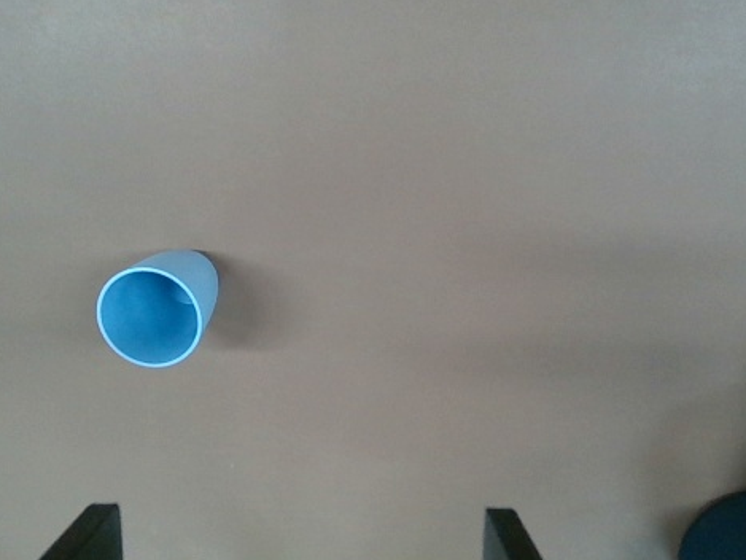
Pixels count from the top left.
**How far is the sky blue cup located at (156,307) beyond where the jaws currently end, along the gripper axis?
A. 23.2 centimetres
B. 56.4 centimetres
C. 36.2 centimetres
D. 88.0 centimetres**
C

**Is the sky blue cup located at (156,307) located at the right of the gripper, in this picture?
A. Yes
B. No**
B

